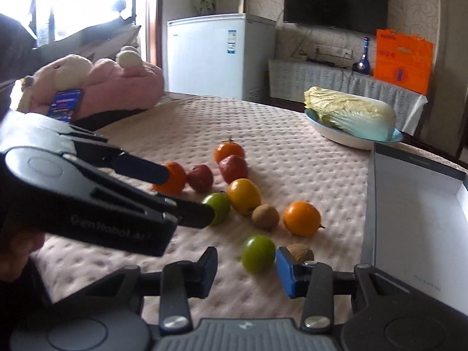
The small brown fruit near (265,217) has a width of 1.0 in.
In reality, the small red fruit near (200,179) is 1.1 in wide.
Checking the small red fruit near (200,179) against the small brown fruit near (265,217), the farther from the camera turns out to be the small red fruit.
